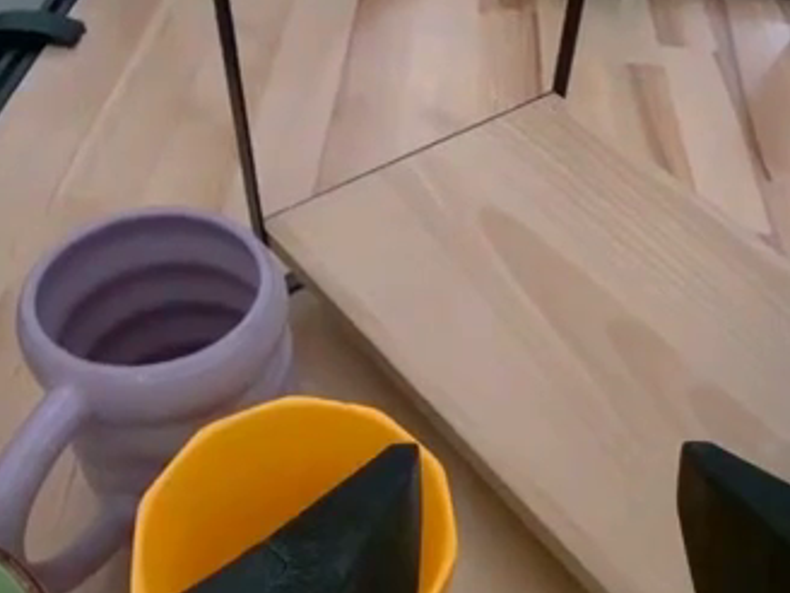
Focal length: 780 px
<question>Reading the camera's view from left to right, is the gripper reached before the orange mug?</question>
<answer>No.</answer>
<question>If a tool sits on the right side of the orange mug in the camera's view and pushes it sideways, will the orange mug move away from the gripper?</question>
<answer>Yes.</answer>
